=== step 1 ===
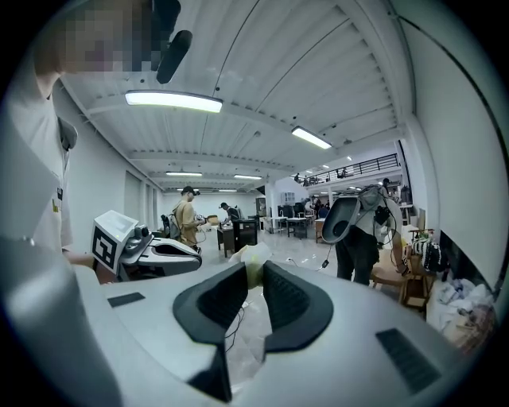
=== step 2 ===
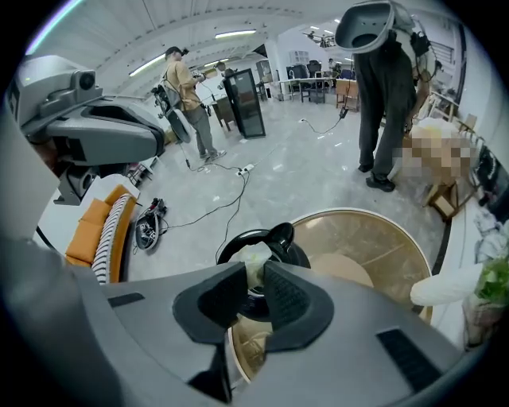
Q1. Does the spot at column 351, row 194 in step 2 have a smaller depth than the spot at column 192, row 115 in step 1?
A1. Yes

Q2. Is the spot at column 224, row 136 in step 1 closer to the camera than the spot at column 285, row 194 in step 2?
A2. No

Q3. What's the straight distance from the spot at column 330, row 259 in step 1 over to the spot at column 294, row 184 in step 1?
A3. Approx. 3.58 m

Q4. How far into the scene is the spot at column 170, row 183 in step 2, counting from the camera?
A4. Approx. 1.73 m

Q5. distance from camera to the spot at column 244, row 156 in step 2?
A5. Approx. 1.59 m

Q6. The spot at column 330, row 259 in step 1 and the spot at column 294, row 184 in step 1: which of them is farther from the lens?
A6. The spot at column 294, row 184 in step 1

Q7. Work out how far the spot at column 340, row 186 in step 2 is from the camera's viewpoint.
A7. Approx. 0.93 m

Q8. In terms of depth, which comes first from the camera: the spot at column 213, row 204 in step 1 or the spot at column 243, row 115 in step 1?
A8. The spot at column 243, row 115 in step 1

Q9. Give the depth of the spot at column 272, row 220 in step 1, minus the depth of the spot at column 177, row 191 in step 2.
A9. 3.86 m

